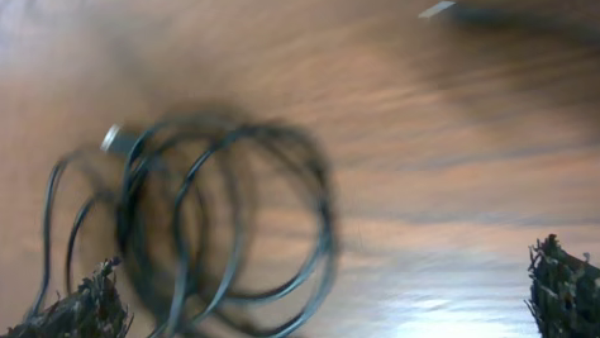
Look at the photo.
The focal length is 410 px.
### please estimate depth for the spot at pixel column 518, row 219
17.2 cm

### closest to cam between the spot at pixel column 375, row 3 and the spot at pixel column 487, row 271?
The spot at pixel column 487, row 271

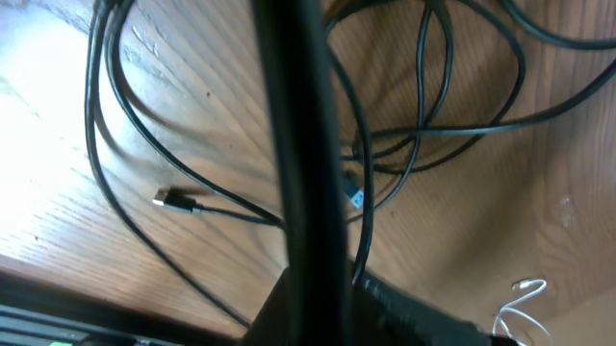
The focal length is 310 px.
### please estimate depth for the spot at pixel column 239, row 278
30.6 cm

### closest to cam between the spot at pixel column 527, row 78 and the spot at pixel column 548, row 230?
The spot at pixel column 527, row 78

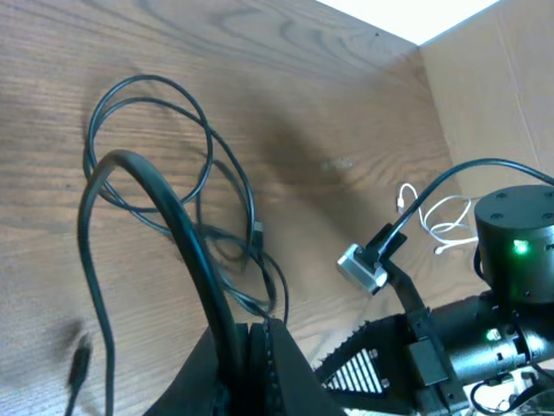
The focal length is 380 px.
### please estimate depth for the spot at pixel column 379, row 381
27.1 cm

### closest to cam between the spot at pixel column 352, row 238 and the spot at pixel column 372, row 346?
The spot at pixel column 372, row 346

